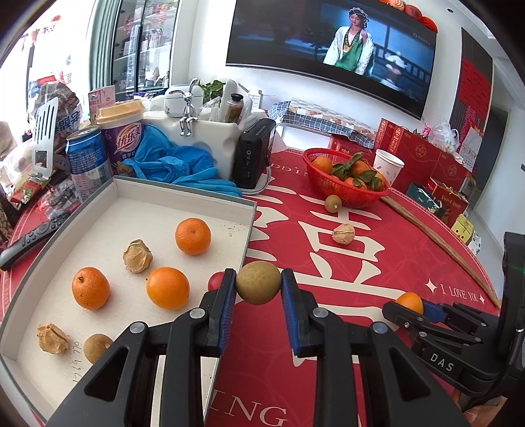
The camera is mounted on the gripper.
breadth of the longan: 25 mm
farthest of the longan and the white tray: The white tray
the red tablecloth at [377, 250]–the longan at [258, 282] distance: 216 mm
